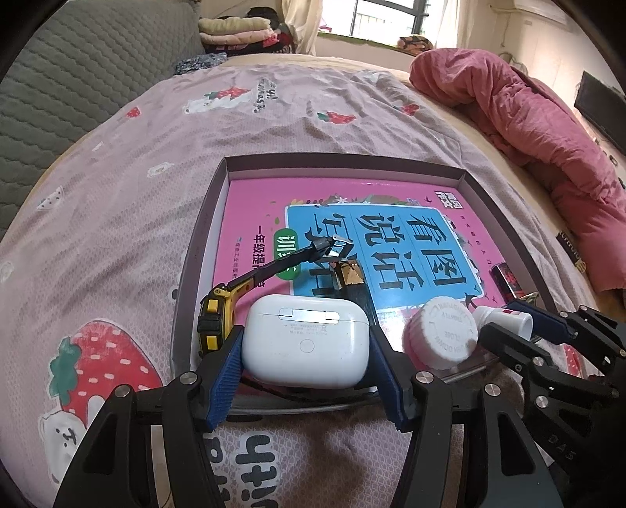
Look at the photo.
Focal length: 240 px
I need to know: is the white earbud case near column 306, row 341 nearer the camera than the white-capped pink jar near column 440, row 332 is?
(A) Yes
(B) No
A
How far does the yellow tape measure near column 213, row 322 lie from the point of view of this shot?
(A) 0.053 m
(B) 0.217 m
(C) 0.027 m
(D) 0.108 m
D
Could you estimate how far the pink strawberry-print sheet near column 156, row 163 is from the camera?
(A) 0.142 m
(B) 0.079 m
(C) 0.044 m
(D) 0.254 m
D
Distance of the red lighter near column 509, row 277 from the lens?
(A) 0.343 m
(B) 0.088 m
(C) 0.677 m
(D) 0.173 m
D
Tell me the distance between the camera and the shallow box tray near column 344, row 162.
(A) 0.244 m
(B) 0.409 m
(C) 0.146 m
A
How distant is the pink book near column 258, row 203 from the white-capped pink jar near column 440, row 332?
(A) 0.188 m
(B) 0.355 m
A
